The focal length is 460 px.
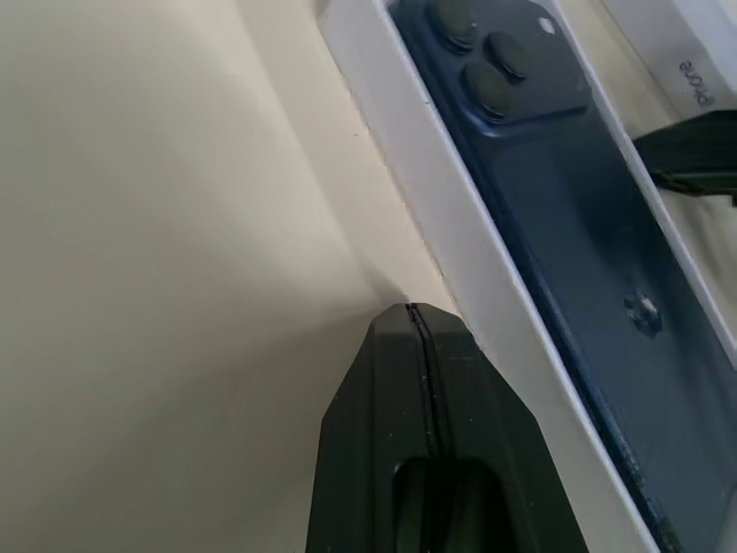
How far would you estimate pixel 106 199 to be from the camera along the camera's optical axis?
8.1 centimetres

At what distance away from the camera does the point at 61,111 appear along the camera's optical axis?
0.273 ft

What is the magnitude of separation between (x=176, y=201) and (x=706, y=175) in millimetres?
191

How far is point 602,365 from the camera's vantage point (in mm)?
98

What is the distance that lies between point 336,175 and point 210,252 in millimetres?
38

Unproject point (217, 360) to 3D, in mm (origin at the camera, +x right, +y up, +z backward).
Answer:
(-27, -15, -82)

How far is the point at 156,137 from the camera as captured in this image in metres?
0.090

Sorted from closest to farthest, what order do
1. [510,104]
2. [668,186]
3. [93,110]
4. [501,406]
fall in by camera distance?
[501,406] < [93,110] < [510,104] < [668,186]

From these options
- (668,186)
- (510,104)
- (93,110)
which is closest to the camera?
(93,110)

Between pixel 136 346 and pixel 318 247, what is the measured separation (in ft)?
0.137

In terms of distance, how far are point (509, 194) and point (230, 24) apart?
7.7 cm

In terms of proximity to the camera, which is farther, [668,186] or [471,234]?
[668,186]

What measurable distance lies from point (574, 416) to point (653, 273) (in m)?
0.056

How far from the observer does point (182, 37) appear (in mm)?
101

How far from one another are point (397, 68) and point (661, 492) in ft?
0.357

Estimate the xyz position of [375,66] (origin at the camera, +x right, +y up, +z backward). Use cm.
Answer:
(0.2, 5.0, -10.8)

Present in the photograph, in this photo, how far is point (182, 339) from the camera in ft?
0.264

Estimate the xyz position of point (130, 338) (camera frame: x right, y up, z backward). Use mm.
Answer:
(-40, -10, -77)

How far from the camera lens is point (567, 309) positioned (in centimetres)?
9.8

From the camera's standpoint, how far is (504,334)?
10.3cm

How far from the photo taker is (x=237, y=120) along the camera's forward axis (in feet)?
0.329

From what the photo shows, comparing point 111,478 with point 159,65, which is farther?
point 159,65
